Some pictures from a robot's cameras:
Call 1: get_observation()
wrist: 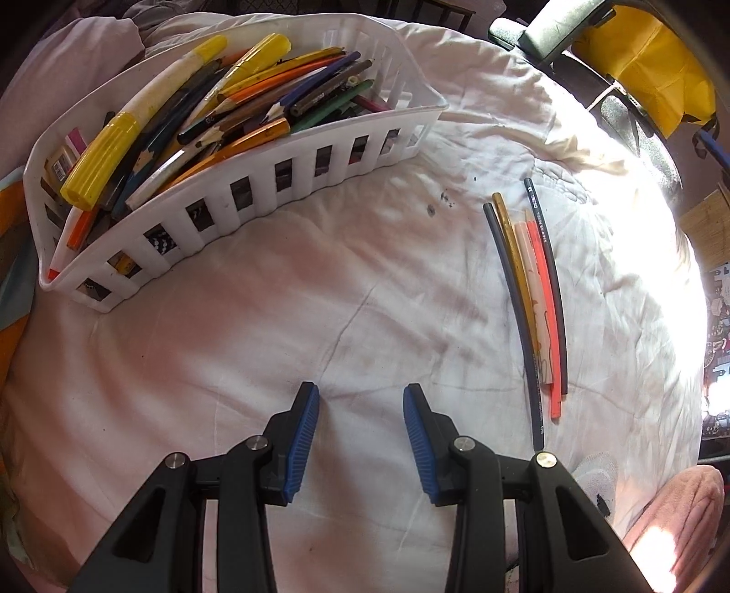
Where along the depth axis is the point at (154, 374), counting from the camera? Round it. 11 cm
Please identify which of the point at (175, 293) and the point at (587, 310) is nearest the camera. The point at (175, 293)
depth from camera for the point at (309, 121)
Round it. 12 cm
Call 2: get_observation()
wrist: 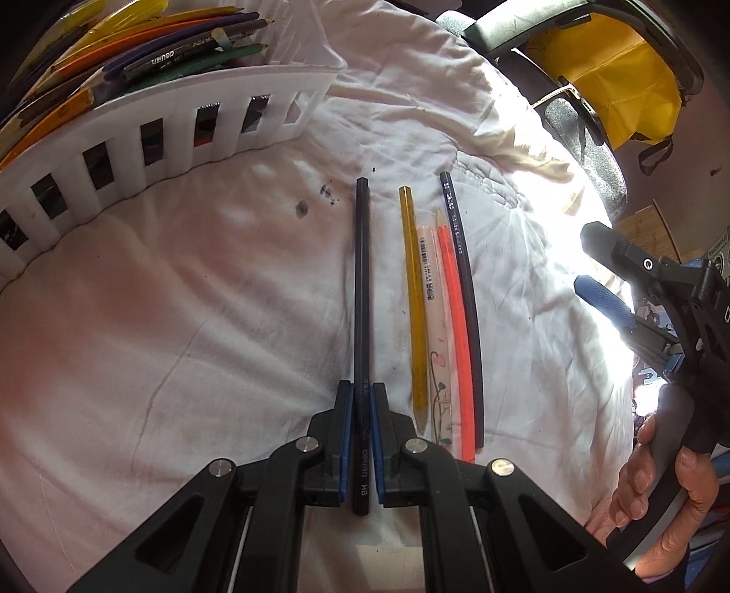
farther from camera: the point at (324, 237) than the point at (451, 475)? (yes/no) Yes
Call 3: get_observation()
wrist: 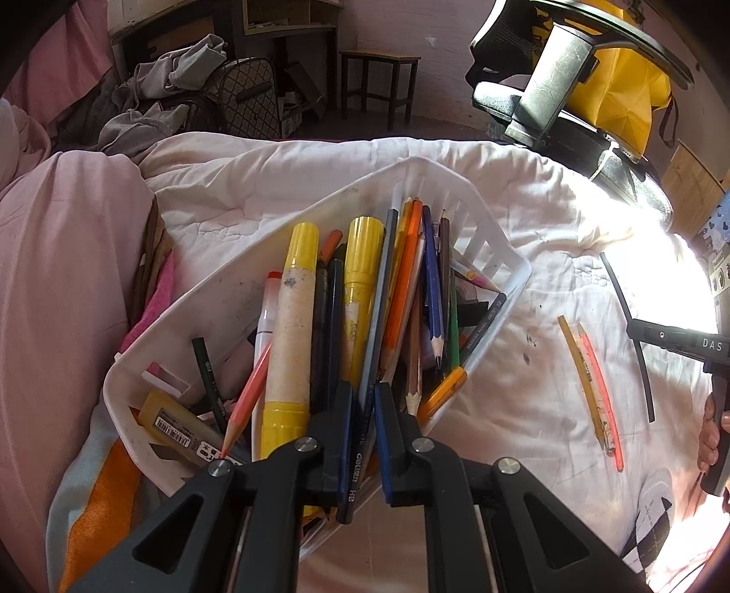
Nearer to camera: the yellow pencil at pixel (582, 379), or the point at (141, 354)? The point at (141, 354)
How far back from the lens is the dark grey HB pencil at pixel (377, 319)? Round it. 14 cm
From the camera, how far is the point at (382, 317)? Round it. 14 cm
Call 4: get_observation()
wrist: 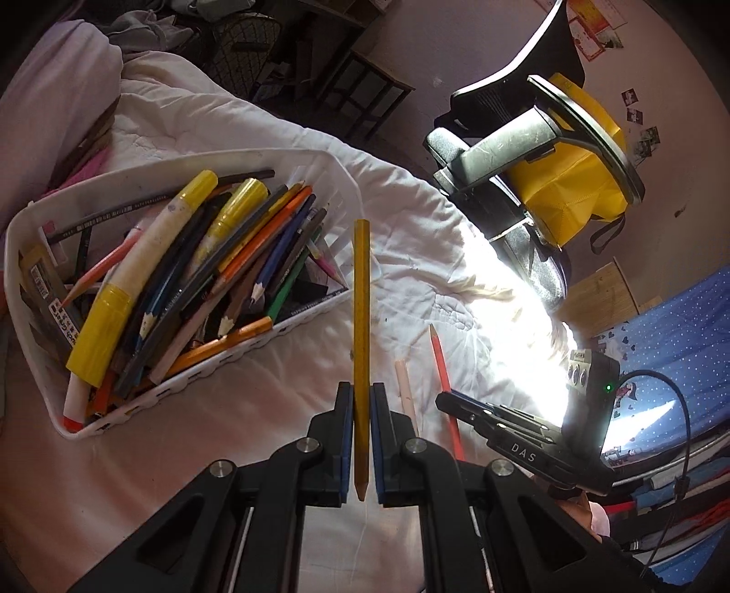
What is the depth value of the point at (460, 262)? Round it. 33 cm
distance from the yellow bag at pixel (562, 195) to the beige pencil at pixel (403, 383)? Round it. 50 cm
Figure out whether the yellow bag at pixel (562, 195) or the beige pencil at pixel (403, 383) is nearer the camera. The beige pencil
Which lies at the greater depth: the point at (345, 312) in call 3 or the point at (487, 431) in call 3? The point at (487, 431) in call 3
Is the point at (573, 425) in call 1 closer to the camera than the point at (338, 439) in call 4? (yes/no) No
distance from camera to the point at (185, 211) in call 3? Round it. 25 cm
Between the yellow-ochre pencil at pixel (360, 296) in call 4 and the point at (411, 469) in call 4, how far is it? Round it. 7 cm
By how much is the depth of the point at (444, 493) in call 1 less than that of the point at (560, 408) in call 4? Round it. 36 cm
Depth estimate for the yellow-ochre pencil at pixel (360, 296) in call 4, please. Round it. 12 cm
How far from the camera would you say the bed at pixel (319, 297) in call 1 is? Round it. 14 cm
